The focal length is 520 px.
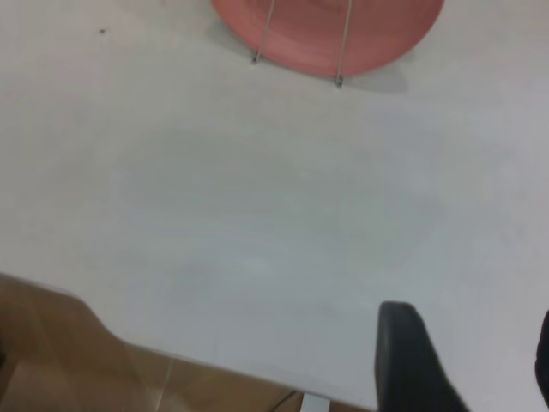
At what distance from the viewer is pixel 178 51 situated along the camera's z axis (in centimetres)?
50.4

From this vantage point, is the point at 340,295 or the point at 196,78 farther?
the point at 196,78

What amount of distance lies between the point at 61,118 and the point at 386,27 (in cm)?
30.4

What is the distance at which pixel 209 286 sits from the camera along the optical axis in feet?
1.36

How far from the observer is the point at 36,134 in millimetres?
458

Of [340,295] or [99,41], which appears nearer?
[340,295]

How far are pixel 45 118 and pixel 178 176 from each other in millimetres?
130

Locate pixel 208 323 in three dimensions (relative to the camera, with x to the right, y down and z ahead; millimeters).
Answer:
(-48, 87, 403)

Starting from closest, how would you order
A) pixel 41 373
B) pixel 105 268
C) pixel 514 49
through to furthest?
1. pixel 105 268
2. pixel 514 49
3. pixel 41 373

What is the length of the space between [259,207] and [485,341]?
0.21 meters

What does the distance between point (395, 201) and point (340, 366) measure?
0.493 ft

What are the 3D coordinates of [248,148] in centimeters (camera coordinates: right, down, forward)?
(-1.9, -5.6, 46.7)

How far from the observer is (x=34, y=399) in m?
1.02

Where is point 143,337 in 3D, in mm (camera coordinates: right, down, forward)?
(-95, 96, 395)

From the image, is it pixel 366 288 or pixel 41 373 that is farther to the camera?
pixel 41 373

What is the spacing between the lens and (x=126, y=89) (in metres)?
0.48

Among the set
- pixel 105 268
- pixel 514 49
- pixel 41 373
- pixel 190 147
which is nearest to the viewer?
pixel 105 268

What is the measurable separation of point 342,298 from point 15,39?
386 millimetres

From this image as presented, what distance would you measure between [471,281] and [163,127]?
0.30 m

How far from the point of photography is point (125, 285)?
1.346 feet

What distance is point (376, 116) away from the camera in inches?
19.33

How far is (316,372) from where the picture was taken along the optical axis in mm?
395

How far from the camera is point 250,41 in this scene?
1.649ft
